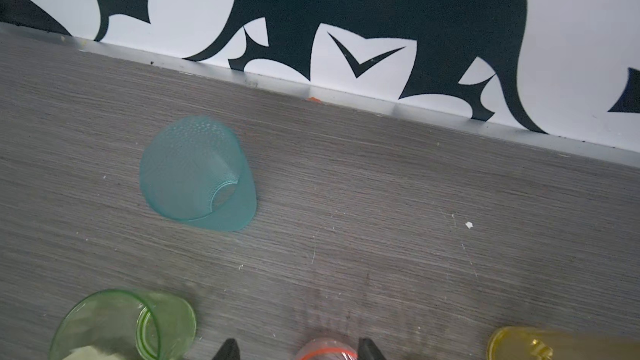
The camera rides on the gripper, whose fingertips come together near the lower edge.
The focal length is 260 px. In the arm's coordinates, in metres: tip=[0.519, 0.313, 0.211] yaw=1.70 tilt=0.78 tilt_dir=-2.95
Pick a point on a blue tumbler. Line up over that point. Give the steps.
Blue tumbler: at (174, 159)
Spot straight below the gripper: (316, 312)
Offset right in the picture ~ -0.110 m
Offset up in the picture ~ 0.111 m
Picture right, in the arm's axes = (cos(yaw), sin(yaw)) = (cos(1.70), sin(1.70)) = (-0.129, 0.992)
Picture up, in the arm's axes = (-sin(yaw), cos(yaw)) = (-0.992, -0.129)
Move = offset right * picture right + offset up * picture up = -0.110 * (-0.129, 0.992) + 0.111 * (-0.992, -0.129) = (-0.096, -0.123) m
Goal = tip + move = (0.519, 0.313) + (-0.096, -0.123) = (0.423, 0.190) m
Length of the move = sqrt((-0.096)**2 + (-0.123)**2) = 0.156 m
Lined up already (within 0.02 m)? 0.156 >= 0.02, so no
